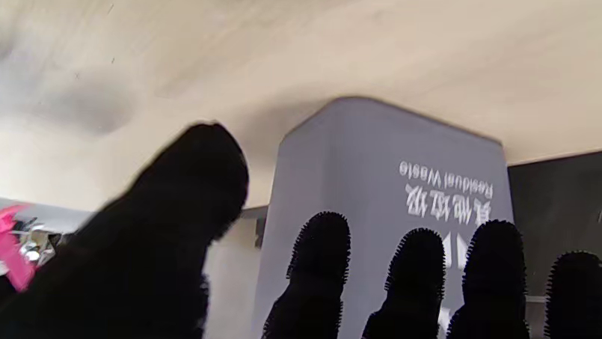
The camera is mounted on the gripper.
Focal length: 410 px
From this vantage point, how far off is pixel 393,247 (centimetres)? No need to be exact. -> 28
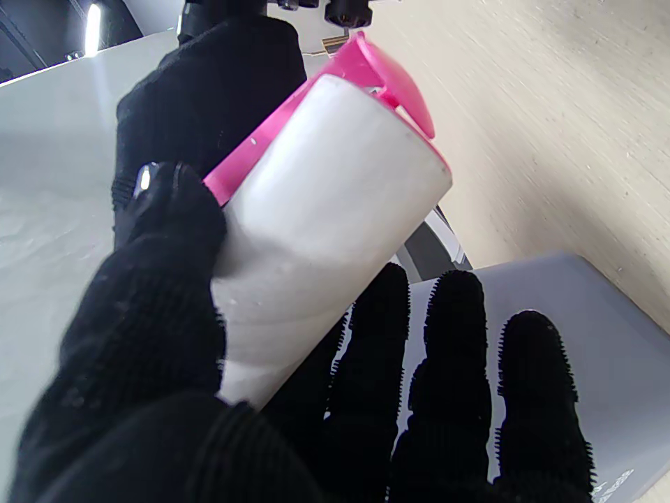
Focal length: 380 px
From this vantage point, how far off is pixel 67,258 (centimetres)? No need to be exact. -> 66
